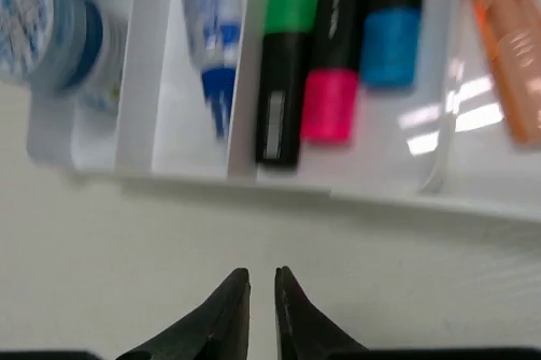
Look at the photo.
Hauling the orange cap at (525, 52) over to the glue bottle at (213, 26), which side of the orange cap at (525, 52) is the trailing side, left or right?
Right
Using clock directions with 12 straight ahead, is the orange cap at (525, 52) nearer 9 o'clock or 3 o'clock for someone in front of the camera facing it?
9 o'clock
